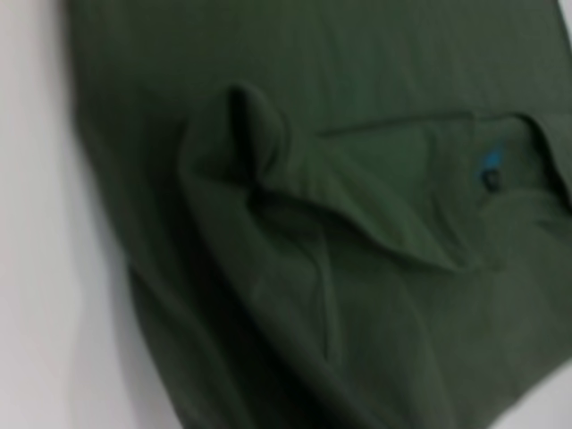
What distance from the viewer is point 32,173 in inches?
7.21

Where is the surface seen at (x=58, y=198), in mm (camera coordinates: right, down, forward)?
(-76, -6, 187)

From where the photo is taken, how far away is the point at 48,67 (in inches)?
7.63

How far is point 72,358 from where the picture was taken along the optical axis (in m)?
0.180

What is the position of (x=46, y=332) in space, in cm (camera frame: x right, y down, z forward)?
(-7.5, 3.7, 17.6)

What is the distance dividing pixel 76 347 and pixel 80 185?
0.056 meters

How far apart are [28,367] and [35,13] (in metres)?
0.121

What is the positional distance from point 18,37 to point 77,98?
0.027 metres

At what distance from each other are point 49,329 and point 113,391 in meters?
0.031

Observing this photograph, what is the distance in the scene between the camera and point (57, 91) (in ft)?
0.638

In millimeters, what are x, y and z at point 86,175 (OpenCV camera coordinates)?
(-69, -15, 196)

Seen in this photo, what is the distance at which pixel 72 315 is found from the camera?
18.3 cm

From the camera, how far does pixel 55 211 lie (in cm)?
18.6

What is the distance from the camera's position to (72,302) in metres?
0.184

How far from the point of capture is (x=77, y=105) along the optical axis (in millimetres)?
198

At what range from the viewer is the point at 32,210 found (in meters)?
0.181
